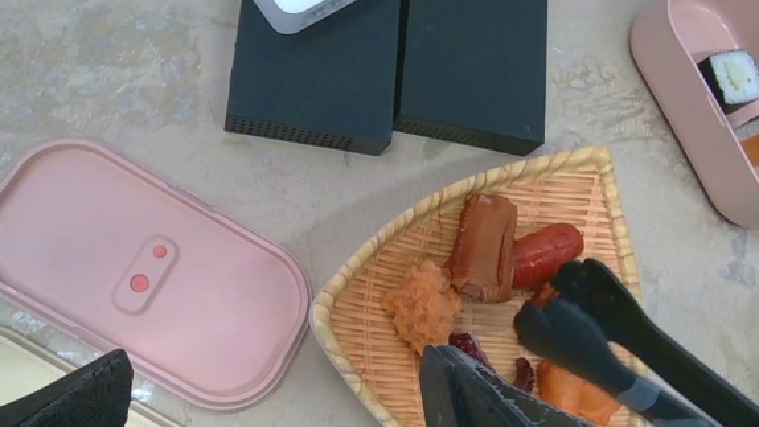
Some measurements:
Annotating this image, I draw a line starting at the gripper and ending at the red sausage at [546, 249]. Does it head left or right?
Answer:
right
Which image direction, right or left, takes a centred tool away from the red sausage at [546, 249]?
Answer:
left
